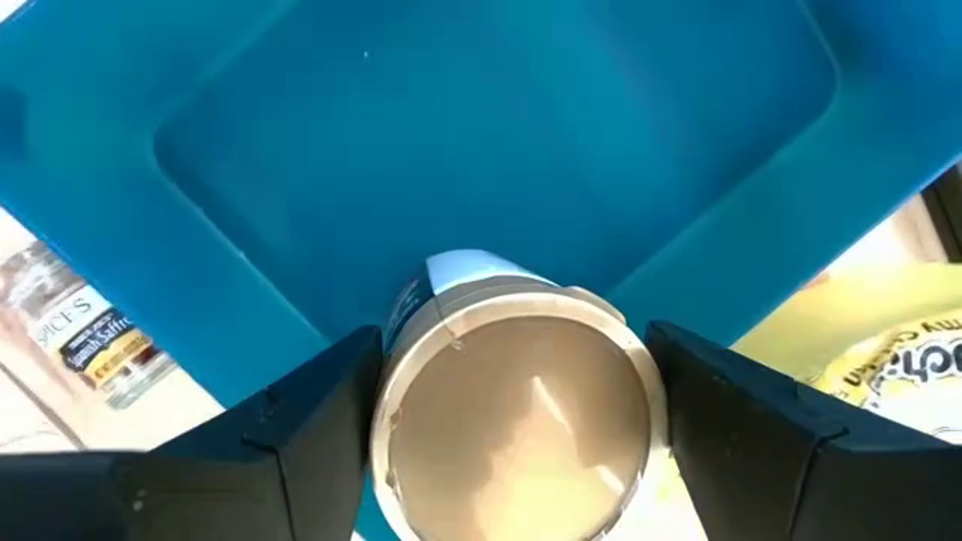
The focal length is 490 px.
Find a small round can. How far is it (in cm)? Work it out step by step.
Location: (517, 414)
Edges: (379, 395), (663, 395)
Size in the image = 663 − 379 = 284 px
True size ≈ 5.2 cm
Distance = focal length × true size / size in the image = 490 × 5.2 / 284 = 9.0 cm
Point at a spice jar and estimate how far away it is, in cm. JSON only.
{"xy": [90, 338], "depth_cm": 14.9}
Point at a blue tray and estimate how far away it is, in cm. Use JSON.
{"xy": [496, 151], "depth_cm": 19.0}
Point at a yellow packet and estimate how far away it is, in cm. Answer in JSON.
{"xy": [887, 361], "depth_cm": 13.6}
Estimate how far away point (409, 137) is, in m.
0.187
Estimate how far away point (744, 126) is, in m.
0.196
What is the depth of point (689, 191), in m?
0.199
